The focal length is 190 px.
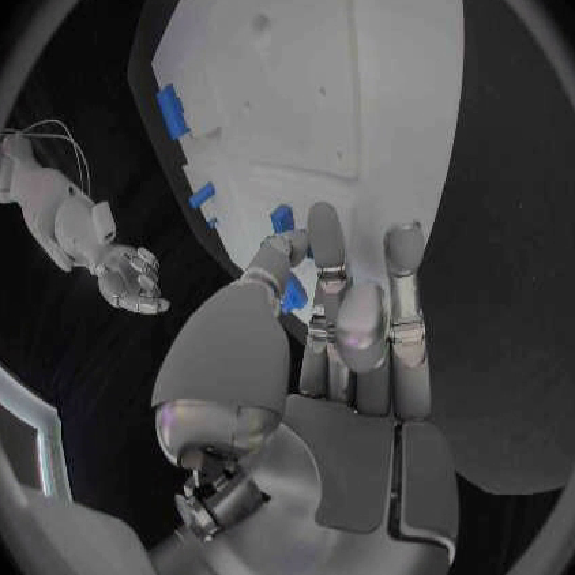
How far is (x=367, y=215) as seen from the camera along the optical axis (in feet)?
0.379

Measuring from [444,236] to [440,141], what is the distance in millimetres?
46

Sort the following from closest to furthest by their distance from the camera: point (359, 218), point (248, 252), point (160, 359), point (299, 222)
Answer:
1. point (359, 218)
2. point (299, 222)
3. point (248, 252)
4. point (160, 359)

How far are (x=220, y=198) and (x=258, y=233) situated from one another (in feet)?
0.237

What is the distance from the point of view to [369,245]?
0.423ft

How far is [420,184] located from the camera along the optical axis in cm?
7.9

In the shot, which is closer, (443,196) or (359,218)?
(443,196)

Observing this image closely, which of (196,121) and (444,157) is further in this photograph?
(196,121)

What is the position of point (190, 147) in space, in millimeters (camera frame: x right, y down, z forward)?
(-160, -182, 247)

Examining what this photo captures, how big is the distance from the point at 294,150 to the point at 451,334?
0.561 feet

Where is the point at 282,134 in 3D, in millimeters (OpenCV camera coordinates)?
(-4, -87, 114)

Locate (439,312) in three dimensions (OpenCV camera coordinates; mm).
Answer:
(120, 16, 116)

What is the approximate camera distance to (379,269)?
0.441ft

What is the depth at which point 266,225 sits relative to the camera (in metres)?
0.214

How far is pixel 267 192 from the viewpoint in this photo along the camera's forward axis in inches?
6.87

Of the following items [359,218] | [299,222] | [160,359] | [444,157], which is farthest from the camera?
[160,359]

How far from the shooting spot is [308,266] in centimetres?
19.7

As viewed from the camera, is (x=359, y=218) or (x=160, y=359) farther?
(x=160, y=359)

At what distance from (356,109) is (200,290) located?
3.713 ft

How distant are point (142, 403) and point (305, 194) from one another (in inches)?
44.46

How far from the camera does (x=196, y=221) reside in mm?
544

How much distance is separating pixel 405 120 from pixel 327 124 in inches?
1.68

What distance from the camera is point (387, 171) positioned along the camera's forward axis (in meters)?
0.088
